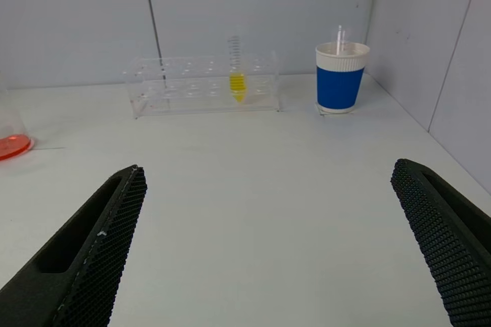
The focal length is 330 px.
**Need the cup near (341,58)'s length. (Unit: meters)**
0.106 m

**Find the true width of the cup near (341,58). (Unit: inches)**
2.5 in

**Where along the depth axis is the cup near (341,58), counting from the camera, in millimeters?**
451 mm

